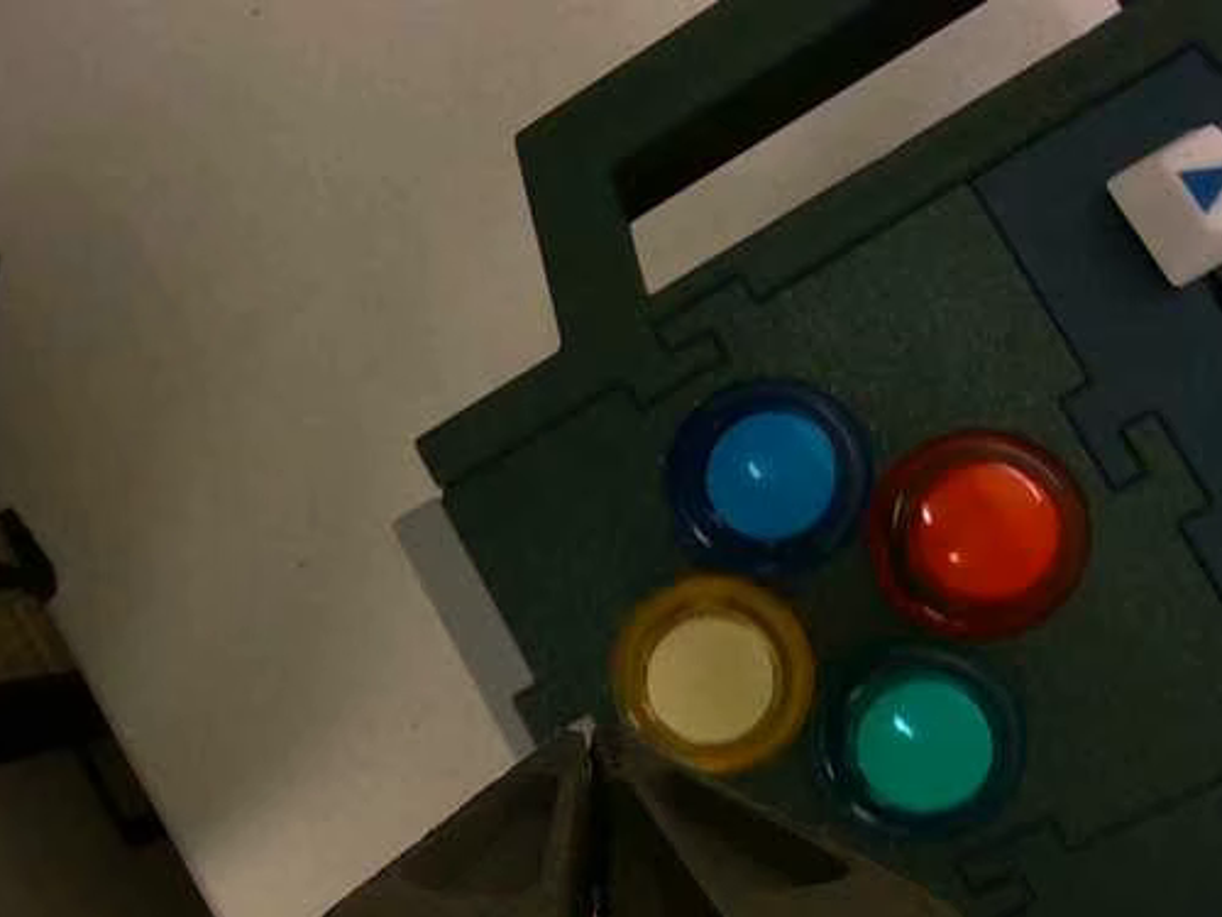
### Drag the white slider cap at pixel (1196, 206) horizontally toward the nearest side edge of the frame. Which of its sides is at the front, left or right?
right

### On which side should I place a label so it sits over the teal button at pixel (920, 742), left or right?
right

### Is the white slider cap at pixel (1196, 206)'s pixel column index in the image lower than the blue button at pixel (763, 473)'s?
no

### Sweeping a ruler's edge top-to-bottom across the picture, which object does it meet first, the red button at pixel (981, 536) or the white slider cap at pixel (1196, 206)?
the white slider cap

